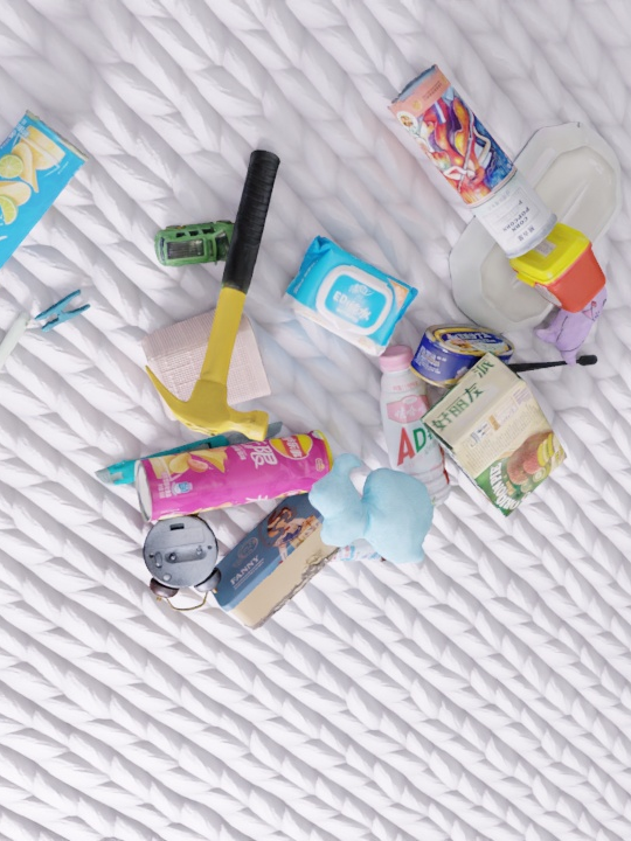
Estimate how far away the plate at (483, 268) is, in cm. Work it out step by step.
Edge pixels: (602, 137), (471, 320)
Actual span ~ 26.7 cm
Apparent span = sqrt((602 - 471)**2 + (320 - 137)**2) = 225 px
Focal length ~ 1070 px
Distance from the camera = focal length * actual span / apparent span = 1070 * 26.7 / 225 = 127.0 cm
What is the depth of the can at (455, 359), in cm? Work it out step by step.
Edge pixels: (418, 374), (501, 334)
Actual span ~ 10.7 cm
Apparent span = sqrt((501 - 418)**2 + (374 - 334)**2) = 92 px
Distance from the camera = focal length * actual span / apparent span = 1070 * 10.7 / 92 = 124.4 cm
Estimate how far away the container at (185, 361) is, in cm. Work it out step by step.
Edge pixels: (144, 355), (261, 355)
Actual span ~ 12.5 cm
Apparent span = 261 - 144 = 117 px
Distance from the camera = focal length * actual span / apparent span = 1070 * 12.5 / 117 = 114.3 cm
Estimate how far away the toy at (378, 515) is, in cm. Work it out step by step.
Edge pixels: (309, 491), (431, 525)
Actual span ~ 14.5 cm
Apparent span = sqrt((431 - 309)**2 + (525 - 491)**2) = 127 px
Distance from the camera = focal length * actual span / apparent span = 1070 * 14.5 / 127 = 122.2 cm
